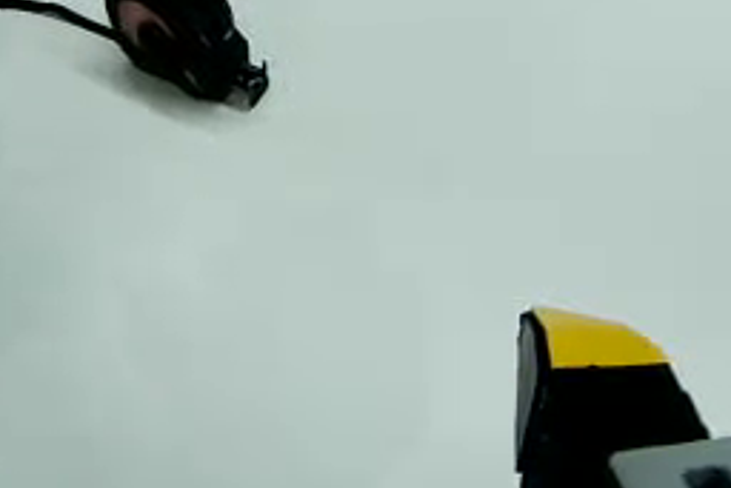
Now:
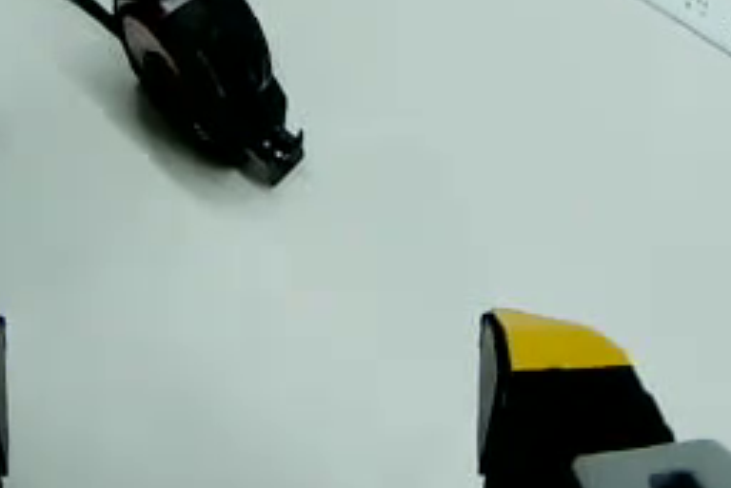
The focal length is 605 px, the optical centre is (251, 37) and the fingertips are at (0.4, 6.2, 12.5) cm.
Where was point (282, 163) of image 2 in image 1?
[256, 89]
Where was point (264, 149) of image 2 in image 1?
[240, 82]
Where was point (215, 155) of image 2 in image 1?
[203, 94]
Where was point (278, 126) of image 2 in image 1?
[245, 63]
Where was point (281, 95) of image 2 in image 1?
[243, 40]
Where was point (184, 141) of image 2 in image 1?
[177, 88]
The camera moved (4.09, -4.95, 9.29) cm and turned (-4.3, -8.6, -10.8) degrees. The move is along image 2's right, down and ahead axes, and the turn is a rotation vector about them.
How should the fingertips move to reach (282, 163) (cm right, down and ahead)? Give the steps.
Match in image 1: (256, 89)
Lens distortion: small
Corrected for the turn = (256, 89) rotated by (4.3, 8.6, 10.8) degrees = (341, 53)
Parallax in y = 53 - 163 = -110 px
Pixels from centre = 53 - 37 = 16 px
Depth = (focal length × move down - pixels from centre × move ahead) / parallax = (605 × (-4.95) - 16 × 9.29) / (-110) = (-2994.75 - 148.64) / (-110) = -3143.39 / (-110) = 28.6 cm
Right of the camera = (x - centre x) × depth / focal length = (282 - 251) × 28.6 / 605 = 1.5 cm
Down from the camera = (y - centre y) × depth / focal length = (163 - 37) × 28.6 / 605 = 6.0 cm
From the fingertips = (right, down, depth) - fingertips = (1.5, 6.0, 28.6) - (0.4, 6.2, 12.5) = (1.1, -0.2, 16.1) cm
Between the fingers? no
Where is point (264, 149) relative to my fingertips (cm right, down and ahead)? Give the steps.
Match in image 1: (240, 82)
Lens distortion: small
Corrected for the turn = (240, 82) rotated by (4.3, 8.6, 10.8) degrees = (327, 43)
Parallax in y = 43 - 149 = -106 px
Pixels from centre = 43 - 37 = 6 px
Depth = (focal length × move down - pixels from centre × move ahead) / parallax = (605 × (-4.95) - 6 × 9.29) / (-106) = (-2994.75 - 55.74) / (-106) = -3050.49 / (-106) = 28.8 cm
Right of the camera = (x - centre x) × depth / focal length = (264 - 251) × 28.8 / 605 = 0.6 cm
Down from the camera = (y - centre y) × depth / focal length = (149 - 37) × 28.8 / 605 = 5.3 cm
From the fingertips = (right, down, depth) - fingertips = (0.6, 5.3, 28.8) - (0.4, 6.2, 12.5) = (0.2, -0.9, 16.3) cm
Between the fingers? no
